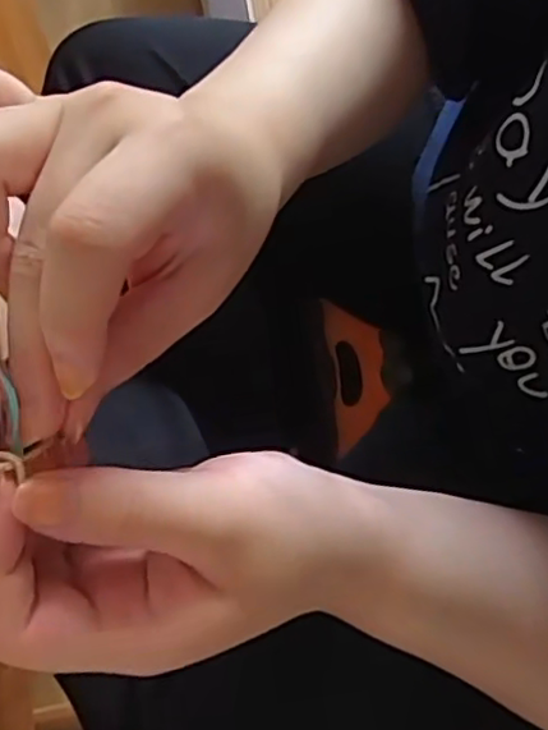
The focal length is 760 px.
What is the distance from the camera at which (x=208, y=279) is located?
231 millimetres

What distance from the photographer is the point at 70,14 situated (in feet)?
3.861

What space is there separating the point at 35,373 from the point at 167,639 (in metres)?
0.085

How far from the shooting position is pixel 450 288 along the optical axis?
415mm

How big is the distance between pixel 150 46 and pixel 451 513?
0.370 m

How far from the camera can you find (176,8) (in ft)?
4.309

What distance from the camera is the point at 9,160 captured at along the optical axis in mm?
188

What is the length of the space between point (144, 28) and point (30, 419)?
414 mm

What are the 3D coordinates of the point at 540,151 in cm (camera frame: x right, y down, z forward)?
(11.5, -9.5, 33.0)

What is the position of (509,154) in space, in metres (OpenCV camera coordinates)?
(0.105, -0.098, 0.342)

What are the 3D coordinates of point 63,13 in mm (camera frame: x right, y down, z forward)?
(-349, -583, 1169)

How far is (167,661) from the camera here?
223mm

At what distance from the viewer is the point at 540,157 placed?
332 millimetres

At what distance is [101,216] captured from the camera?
0.172 m

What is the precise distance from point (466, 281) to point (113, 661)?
0.264m

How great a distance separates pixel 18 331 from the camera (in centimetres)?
19.1

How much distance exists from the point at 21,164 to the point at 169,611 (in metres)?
0.130
